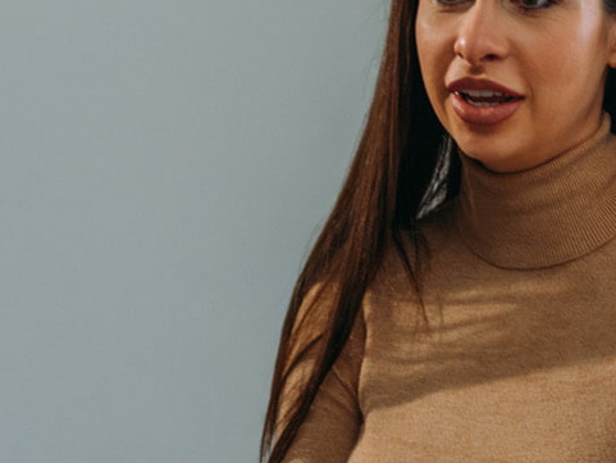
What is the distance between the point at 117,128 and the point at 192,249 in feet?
0.78

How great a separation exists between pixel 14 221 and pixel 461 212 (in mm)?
1594

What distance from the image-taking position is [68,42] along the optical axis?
3194 mm

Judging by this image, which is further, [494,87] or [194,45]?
[194,45]

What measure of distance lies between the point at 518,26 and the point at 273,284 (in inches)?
73.2

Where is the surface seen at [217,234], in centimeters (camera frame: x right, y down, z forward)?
(-15, 0, 330)

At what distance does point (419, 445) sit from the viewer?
1.54m

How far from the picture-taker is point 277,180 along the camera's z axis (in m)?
3.37

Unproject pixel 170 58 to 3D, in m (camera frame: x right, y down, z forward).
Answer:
(-0.23, -0.29, 3.28)

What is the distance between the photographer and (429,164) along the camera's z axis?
168 centimetres

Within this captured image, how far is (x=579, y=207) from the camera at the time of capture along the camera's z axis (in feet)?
5.09

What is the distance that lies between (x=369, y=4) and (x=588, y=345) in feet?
6.58

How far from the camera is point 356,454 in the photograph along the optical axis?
1591 millimetres

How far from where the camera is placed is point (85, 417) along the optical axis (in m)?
3.16

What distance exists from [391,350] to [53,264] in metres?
1.61

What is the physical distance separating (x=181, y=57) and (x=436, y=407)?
71.6 inches

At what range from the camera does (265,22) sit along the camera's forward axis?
3370mm

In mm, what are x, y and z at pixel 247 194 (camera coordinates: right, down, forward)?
(-101, -64, 3334)

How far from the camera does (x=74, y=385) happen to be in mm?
3149

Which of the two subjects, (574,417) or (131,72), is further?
(131,72)

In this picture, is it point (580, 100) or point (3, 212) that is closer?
point (580, 100)
